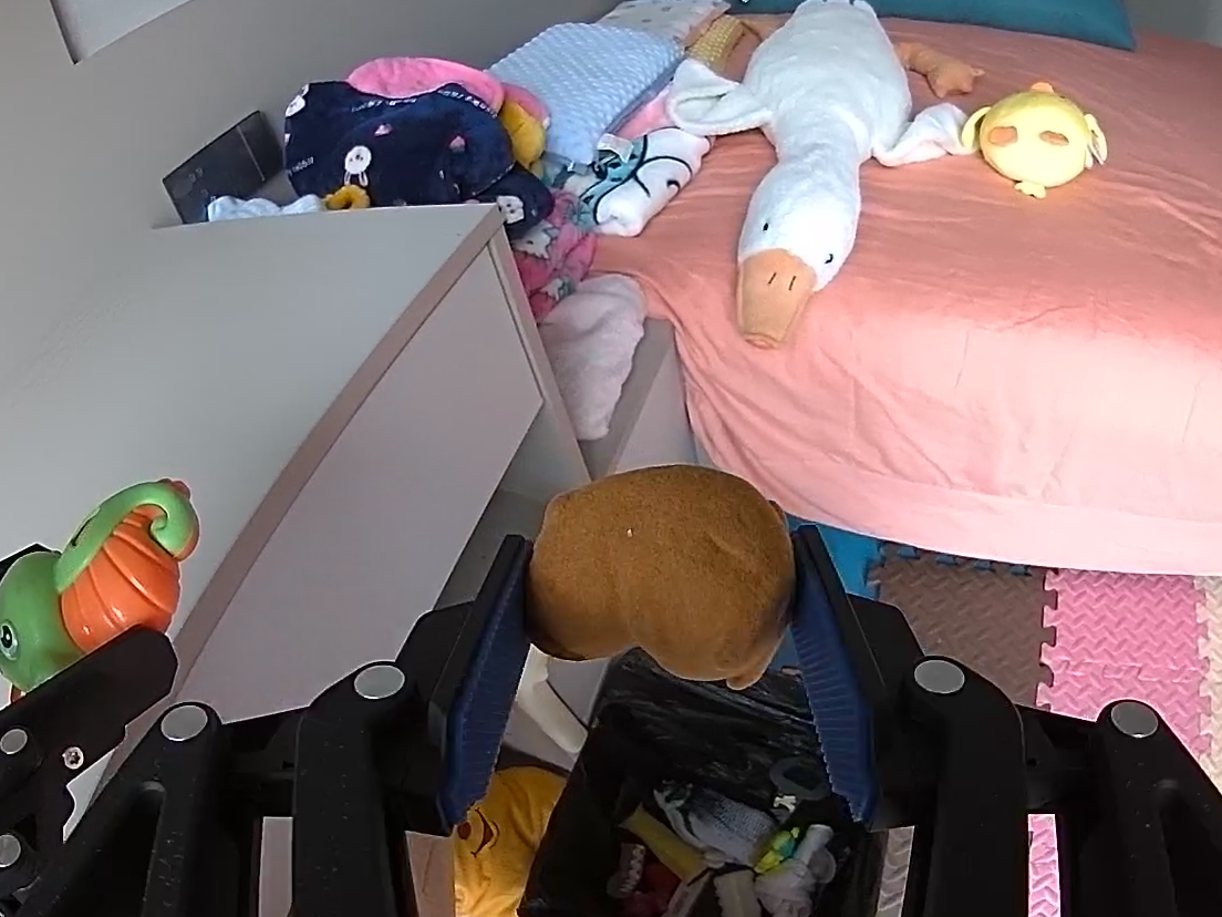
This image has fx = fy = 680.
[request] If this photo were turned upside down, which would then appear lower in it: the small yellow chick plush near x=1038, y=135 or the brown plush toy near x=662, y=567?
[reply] The small yellow chick plush
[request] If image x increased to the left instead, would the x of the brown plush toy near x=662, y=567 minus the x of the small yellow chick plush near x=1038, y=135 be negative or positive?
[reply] Positive
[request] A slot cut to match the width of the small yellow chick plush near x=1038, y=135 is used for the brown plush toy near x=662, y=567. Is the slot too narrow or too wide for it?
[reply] Too wide
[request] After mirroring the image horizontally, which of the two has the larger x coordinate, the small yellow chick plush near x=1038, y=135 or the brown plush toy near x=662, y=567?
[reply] The brown plush toy
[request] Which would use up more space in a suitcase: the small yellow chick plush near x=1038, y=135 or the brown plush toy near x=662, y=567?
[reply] The small yellow chick plush
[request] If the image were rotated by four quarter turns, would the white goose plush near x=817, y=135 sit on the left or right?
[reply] Right
